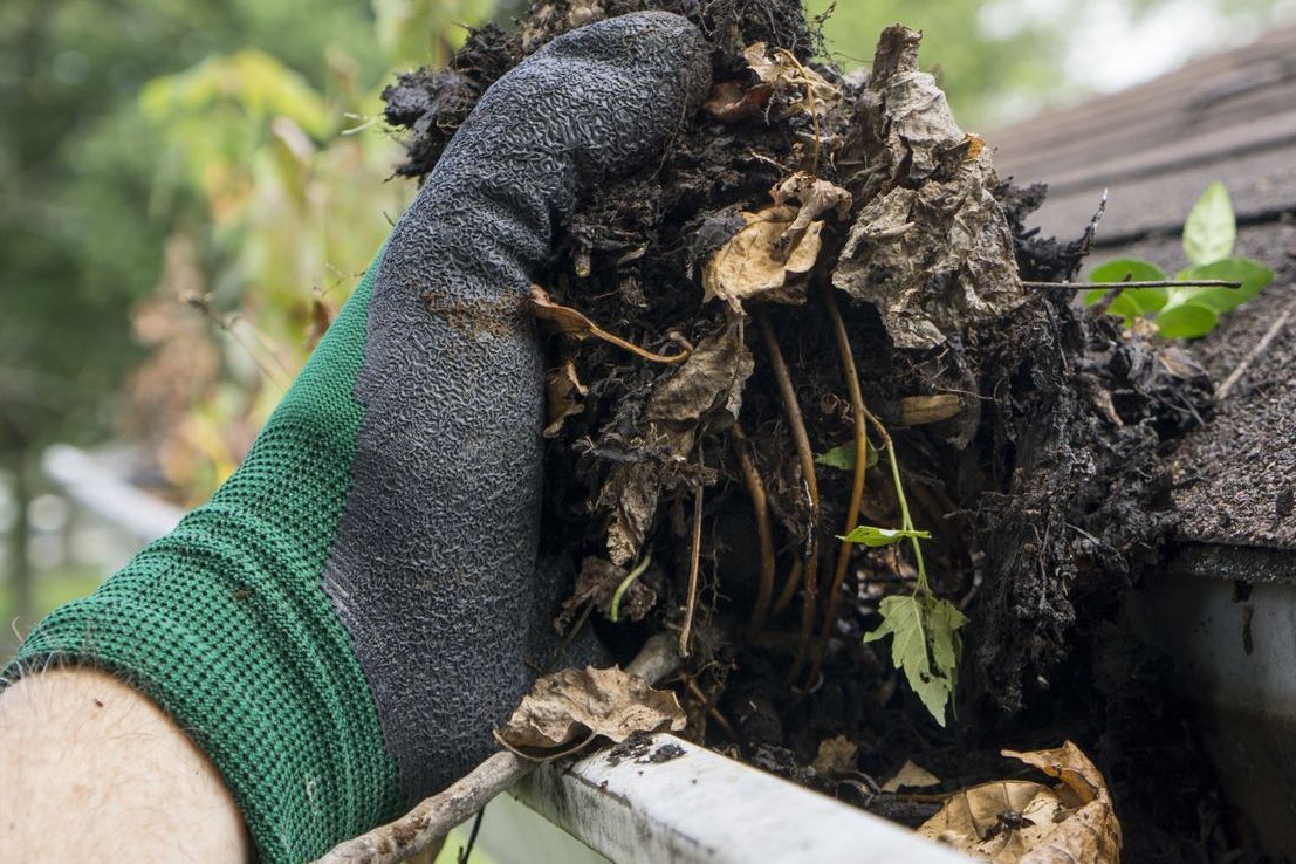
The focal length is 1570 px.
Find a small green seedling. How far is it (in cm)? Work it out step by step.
Pixel: (916, 610)
Endpoints: (870, 417), (945, 722)
Apparent size = √((945 - 870)² + (722 - 417)²) = 314 px
Actual size ≈ 7.0 cm
Distance from the camera = focal length · actual size / apparent size = 1570 · 7.0 / 314 = 35.0 cm
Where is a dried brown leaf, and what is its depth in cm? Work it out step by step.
Pixel: (924, 210)
Endpoints: (892, 26), (947, 336)
Apparent size = √((947 - 892)² + (336 - 26)²) = 315 px
Actual size ≈ 7.0 cm
Distance from the camera = focal length · actual size / apparent size = 1570 · 7.0 / 315 = 34.9 cm
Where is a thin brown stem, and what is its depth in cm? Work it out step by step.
Pixel: (855, 480)
Endpoints: (809, 687), (832, 292)
Apparent size = √((832 - 809)² + (687 - 292)²) = 396 px
Actual size ≈ 8.8 cm
Distance from the camera = focal length · actual size / apparent size = 1570 · 8.8 / 396 = 34.9 cm
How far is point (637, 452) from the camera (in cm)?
33.8
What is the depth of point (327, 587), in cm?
33.6
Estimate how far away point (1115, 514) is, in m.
0.339
